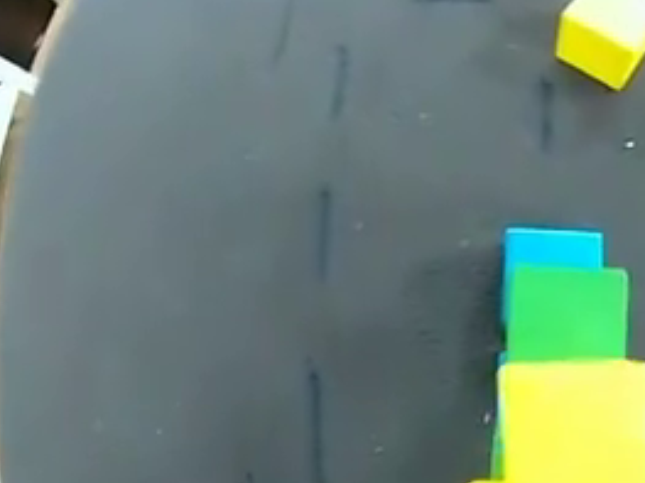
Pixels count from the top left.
i need the depth for point x=557, y=172
[centimetres] Digits only. Answer: 17.8
Which is the more distant of point x=511, y=454 and point x=332, y=45? Answer: point x=332, y=45
From this vantage point, how far off is point x=312, y=182? [centimetres] Digits only. Answer: 21.0
Based on this photo, what's the distance between point x=312, y=182 and point x=74, y=285? [centimetres] Digits only. Answer: 13.5
How much distance separates the camera from point x=74, y=285? [centimetres] Digits only. Answer: 24.6
How much distance separates the camera from point x=239, y=15? [centimetres] Digits only. Answer: 24.6
